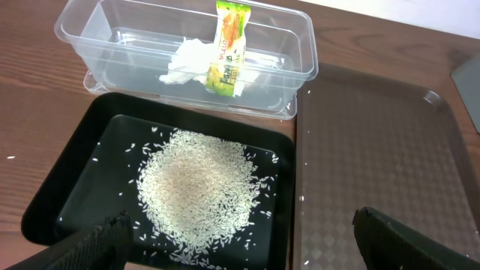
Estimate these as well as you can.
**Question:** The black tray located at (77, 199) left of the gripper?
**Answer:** yes

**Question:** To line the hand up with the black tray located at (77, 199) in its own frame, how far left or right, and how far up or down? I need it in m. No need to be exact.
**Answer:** 0.20 to the left; 0.13 down

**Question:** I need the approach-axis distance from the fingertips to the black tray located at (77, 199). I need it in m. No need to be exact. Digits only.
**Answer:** 0.16

